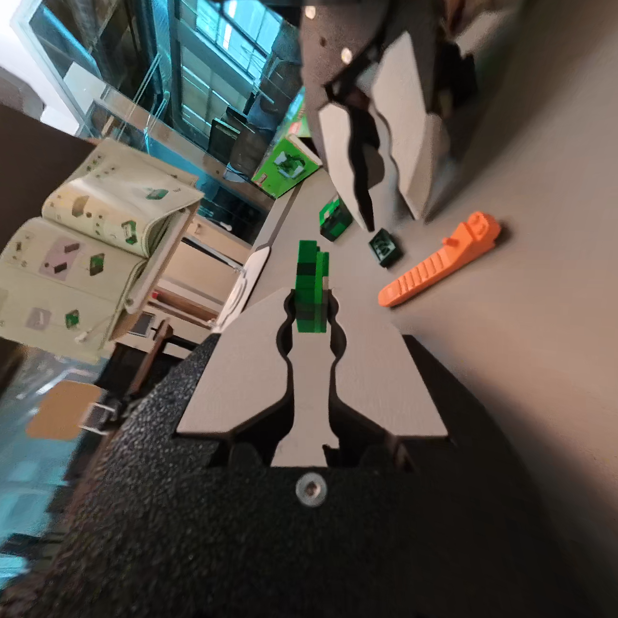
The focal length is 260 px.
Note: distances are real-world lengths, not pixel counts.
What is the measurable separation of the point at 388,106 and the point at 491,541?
0.633 ft

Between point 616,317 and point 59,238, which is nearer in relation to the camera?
point 616,317

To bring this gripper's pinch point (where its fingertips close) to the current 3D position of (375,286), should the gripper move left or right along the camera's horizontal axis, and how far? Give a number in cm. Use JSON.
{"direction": "right", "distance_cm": 4.8}

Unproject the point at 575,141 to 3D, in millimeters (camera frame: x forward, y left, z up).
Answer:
(116, -119, 75)

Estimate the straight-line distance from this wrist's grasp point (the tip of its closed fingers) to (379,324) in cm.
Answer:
5.3

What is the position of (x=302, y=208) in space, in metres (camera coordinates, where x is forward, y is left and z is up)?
(0.439, 0.011, 0.170)

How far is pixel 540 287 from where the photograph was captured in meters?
0.103

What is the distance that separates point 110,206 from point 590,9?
540 mm

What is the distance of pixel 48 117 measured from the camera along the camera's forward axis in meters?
2.785

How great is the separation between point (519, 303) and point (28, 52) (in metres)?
3.532

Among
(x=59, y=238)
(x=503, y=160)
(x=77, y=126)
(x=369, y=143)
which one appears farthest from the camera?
(x=77, y=126)

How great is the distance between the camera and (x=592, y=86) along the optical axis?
0.119 meters

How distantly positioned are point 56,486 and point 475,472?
17.109ft

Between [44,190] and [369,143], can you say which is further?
[44,190]

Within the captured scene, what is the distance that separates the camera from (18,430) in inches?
125.88

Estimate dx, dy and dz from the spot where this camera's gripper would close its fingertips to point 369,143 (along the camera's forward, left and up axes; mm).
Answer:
(63, -48, 122)

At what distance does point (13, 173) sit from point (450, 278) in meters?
0.660

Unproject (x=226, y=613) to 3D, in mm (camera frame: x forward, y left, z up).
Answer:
(37, 12, -43)

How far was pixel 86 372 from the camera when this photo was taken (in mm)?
3322

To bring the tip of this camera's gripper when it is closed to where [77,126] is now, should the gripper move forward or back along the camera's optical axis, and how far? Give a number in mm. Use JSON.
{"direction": "forward", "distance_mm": 2780}

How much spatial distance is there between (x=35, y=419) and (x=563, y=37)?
7.360ft

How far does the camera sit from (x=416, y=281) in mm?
149

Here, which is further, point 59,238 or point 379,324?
point 59,238

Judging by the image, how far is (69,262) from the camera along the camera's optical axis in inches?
15.89

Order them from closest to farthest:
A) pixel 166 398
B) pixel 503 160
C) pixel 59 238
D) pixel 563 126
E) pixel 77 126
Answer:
pixel 166 398
pixel 563 126
pixel 503 160
pixel 59 238
pixel 77 126

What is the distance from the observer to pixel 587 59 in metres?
0.127

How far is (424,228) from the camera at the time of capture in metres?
0.173
